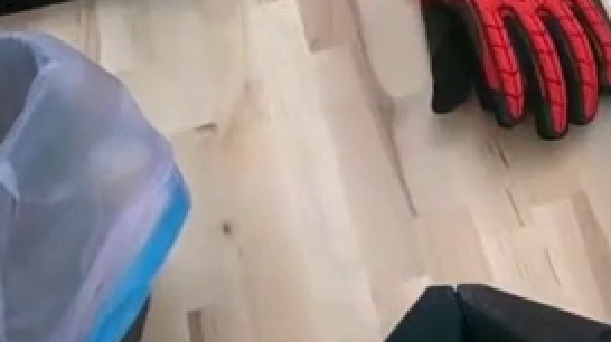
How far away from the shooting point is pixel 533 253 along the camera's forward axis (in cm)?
51.5

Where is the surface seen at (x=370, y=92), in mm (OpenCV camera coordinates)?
(56, -65, 605)

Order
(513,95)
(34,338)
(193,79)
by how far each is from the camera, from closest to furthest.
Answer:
(34,338), (513,95), (193,79)

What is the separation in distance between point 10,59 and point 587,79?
39.1 cm

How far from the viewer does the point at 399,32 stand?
2.075ft

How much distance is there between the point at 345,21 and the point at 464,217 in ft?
0.712

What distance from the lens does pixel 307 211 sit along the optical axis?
559 mm

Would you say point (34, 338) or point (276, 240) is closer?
point (34, 338)

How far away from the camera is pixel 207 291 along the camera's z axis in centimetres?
53.9

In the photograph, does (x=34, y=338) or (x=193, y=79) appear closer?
(x=34, y=338)

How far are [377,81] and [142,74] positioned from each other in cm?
20.4

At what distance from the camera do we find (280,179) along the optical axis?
1.889 ft

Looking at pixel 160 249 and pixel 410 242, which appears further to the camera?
pixel 410 242

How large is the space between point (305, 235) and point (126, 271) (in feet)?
0.669

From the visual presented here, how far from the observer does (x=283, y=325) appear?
1.697 feet

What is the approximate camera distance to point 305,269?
53.6 cm

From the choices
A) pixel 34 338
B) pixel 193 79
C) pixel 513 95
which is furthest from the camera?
pixel 193 79

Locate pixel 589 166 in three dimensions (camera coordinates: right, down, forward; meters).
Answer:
(0.221, -0.004, 0.543)

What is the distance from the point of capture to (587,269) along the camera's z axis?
503 millimetres

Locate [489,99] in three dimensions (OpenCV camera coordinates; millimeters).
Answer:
(138, -53, 531)

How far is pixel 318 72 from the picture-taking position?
62.2 cm

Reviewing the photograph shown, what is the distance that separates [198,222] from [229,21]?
199mm

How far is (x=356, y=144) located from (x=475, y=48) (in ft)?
0.394
